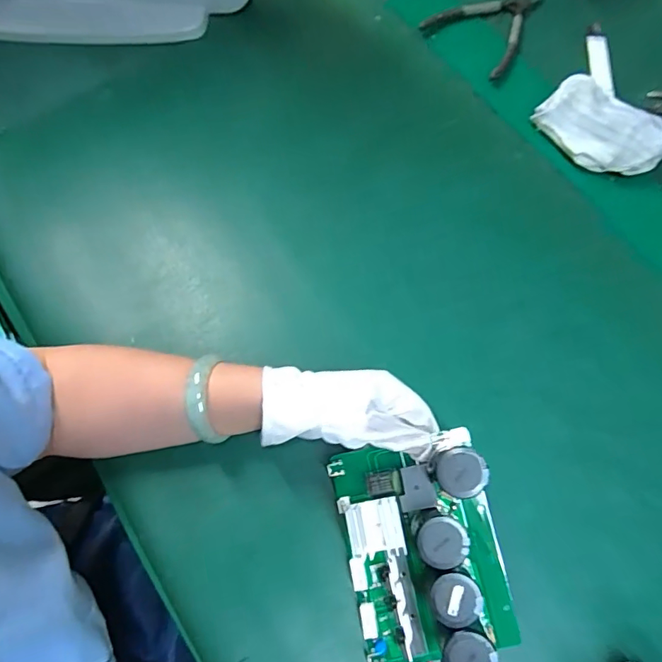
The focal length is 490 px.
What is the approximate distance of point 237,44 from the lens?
23.58 inches

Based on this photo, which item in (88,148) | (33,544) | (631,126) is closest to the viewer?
(33,544)

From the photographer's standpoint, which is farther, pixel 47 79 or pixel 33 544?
pixel 47 79

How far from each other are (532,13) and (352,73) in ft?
0.742

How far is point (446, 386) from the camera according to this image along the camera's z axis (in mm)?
446

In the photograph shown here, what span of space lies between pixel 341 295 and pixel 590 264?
240 millimetres

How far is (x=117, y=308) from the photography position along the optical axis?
462 millimetres

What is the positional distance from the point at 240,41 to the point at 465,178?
12.37 inches

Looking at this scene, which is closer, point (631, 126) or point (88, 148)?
point (631, 126)

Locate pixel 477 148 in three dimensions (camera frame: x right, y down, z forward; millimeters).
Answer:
(153, -186, 520)

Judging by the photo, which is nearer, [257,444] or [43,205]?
[257,444]

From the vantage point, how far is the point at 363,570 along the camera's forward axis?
348mm

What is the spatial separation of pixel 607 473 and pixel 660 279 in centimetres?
19.6

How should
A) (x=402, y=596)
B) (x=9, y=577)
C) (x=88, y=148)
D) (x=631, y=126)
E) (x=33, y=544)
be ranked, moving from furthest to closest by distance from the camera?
(x=88, y=148) > (x=631, y=126) > (x=402, y=596) > (x=33, y=544) > (x=9, y=577)

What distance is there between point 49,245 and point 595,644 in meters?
0.595

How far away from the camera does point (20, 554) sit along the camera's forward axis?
0.282 meters

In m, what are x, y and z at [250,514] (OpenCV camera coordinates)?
(-0.066, 0.153, 0.390)

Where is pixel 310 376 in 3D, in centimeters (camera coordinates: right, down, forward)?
(-1.5, 3.7, 37.2)

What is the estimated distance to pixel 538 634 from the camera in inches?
14.02

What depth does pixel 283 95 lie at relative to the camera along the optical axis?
1.867 feet

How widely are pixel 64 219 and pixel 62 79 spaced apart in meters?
0.173

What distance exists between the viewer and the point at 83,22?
0.576 m

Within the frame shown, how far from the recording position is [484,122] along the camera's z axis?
0.533 meters
